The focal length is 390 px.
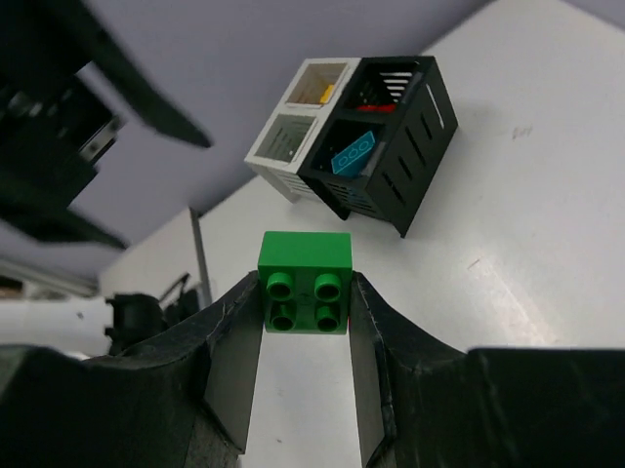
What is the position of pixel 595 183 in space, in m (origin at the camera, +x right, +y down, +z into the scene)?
(0.304, -0.053, 0.419)

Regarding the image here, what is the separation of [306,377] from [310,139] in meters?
0.307

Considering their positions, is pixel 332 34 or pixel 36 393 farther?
pixel 332 34

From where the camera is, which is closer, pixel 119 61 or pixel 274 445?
pixel 119 61

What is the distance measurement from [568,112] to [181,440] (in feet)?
1.818

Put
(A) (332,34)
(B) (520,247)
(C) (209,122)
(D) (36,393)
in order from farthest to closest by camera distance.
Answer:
(C) (209,122) → (A) (332,34) → (B) (520,247) → (D) (36,393)

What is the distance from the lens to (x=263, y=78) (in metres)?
0.640

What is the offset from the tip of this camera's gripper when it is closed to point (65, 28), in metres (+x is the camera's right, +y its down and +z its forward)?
(-0.131, -0.128, 0.054)

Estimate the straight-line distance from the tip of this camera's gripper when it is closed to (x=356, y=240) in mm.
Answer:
403

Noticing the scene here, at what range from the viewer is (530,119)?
0.492 metres

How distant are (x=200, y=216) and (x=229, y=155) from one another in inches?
5.95

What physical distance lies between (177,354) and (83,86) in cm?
23.9

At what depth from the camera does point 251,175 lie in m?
0.779

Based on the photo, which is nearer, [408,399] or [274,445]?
[408,399]

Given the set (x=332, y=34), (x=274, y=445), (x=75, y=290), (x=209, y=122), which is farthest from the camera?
(x=75, y=290)

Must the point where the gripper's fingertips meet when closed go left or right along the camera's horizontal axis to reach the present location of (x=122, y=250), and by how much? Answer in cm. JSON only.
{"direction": "left", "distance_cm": 9.9}

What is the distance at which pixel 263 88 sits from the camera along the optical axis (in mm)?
653

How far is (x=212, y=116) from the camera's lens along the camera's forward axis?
661 mm

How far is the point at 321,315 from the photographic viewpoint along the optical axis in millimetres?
136

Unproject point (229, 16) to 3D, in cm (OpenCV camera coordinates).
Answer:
(-13.2, -31.7, 55.7)

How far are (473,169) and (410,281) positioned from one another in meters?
0.171

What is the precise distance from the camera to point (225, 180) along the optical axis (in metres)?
0.769

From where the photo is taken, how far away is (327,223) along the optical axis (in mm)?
589

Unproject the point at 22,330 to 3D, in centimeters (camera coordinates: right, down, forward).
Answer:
(-33.8, 11.2, 43.1)

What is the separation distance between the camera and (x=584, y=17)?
0.517 m

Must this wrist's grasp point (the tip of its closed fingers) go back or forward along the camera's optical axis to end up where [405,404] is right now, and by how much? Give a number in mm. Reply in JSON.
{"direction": "back", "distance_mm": 98}

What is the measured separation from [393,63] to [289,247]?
1.381 feet
